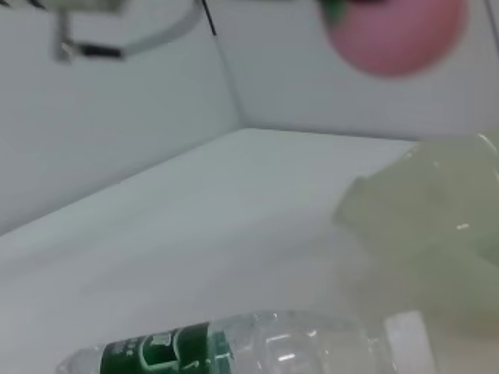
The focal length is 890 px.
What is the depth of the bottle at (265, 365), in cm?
41.6
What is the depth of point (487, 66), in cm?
70.3
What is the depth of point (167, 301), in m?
0.639
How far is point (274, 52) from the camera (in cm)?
95.9
